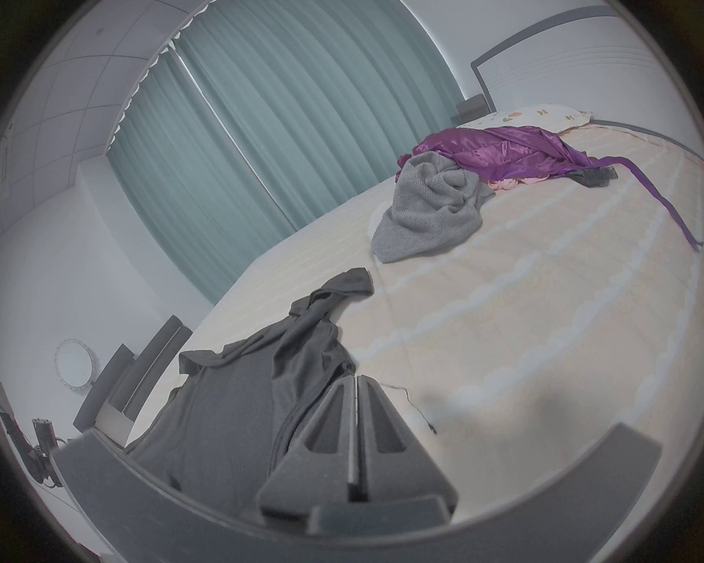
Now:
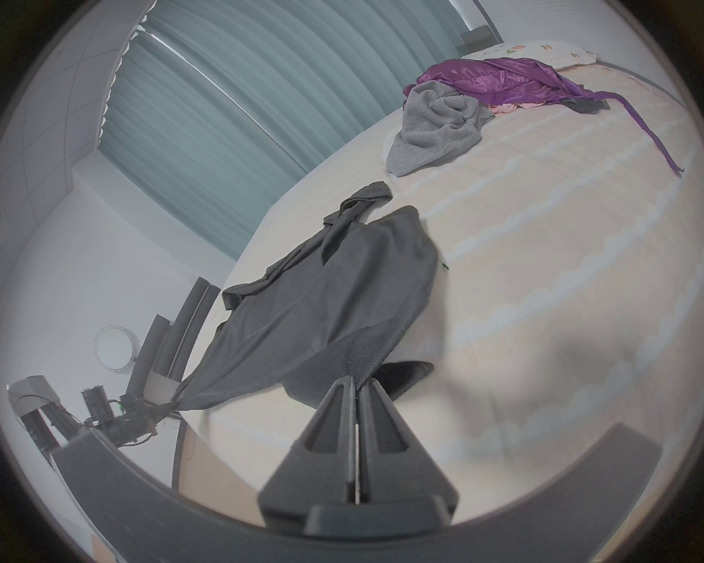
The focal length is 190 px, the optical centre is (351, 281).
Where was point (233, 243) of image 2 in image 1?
[215, 287]
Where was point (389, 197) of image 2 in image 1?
[370, 292]
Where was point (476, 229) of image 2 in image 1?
[481, 370]
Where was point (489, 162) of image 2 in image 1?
[495, 259]
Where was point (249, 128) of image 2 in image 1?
[247, 176]
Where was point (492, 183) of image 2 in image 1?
[502, 294]
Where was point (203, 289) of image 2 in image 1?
[174, 328]
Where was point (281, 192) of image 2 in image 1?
[268, 245]
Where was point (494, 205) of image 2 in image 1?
[505, 332]
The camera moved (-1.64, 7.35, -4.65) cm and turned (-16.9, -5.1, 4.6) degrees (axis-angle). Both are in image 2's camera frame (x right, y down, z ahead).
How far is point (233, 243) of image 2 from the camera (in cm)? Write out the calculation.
In image 1: (215, 287)
Lens distortion: too large to triangulate
Estimated depth ≈ 214.7 cm
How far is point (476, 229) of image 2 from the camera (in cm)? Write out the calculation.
In image 1: (481, 370)
Lens distortion: too large to triangulate
Estimated depth ≈ 16.4 cm
